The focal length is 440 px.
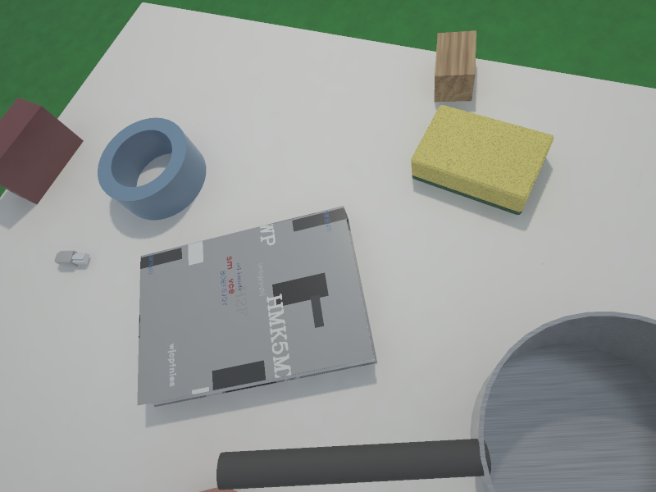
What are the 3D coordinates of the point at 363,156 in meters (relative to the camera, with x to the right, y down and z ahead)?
(0.040, -0.101, 0.490)

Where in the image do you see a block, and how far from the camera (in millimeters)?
(455, 66), 460 millimeters

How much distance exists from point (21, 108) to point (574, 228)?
2.092 feet

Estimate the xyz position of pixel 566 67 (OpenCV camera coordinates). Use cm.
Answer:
(74.0, -55.4, 135.8)

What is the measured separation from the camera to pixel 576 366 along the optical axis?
0.363 metres

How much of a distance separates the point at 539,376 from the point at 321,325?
0.190 metres

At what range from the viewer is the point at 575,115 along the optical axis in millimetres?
454

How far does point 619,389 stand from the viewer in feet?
1.149

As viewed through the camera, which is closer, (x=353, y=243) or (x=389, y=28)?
(x=353, y=243)

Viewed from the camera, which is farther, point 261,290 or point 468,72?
point 468,72

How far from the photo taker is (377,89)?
1.710 ft

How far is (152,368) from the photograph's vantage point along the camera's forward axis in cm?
41.5

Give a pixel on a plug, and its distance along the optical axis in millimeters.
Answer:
(71, 258), 507 millimeters

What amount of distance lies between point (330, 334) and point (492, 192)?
0.662ft

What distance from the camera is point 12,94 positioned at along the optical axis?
189.1cm

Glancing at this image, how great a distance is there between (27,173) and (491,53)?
138.8 centimetres

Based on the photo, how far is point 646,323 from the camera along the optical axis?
0.285m

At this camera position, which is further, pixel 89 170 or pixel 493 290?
pixel 89 170

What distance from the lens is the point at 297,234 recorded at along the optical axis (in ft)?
1.435
